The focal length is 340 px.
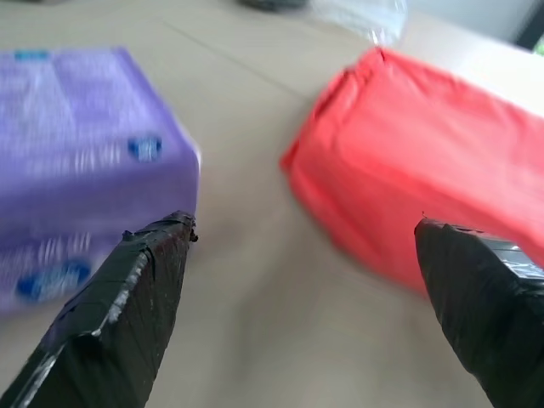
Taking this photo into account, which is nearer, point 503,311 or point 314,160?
point 503,311

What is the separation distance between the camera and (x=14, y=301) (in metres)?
0.129

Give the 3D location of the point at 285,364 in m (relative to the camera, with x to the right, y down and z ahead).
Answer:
(0.007, 0.064, 0.133)

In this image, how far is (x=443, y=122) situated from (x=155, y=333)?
248mm

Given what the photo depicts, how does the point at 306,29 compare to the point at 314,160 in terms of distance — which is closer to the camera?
the point at 314,160

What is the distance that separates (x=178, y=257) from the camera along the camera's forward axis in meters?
0.087

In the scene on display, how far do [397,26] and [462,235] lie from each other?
1.597 feet

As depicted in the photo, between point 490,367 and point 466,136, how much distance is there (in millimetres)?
216

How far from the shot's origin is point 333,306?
15.5cm

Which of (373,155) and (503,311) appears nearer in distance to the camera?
(503,311)

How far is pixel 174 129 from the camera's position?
0.138 meters

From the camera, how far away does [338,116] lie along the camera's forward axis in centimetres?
21.4

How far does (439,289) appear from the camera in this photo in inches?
3.32

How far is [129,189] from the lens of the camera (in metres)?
0.123

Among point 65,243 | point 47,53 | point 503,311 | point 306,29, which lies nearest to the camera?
point 503,311

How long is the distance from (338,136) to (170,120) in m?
0.097

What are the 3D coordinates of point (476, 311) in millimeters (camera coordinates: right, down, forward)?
(44, 23, 70)

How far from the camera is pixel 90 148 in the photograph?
0.399 ft

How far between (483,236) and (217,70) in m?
0.285

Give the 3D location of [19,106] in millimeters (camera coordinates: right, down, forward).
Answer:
(-99, -39, 132)

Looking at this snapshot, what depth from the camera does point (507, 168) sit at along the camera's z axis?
0.217 meters

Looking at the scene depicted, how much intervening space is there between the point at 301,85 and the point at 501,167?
17.9cm

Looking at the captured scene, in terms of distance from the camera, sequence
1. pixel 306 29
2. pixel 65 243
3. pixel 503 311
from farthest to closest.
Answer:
pixel 306 29 > pixel 65 243 > pixel 503 311
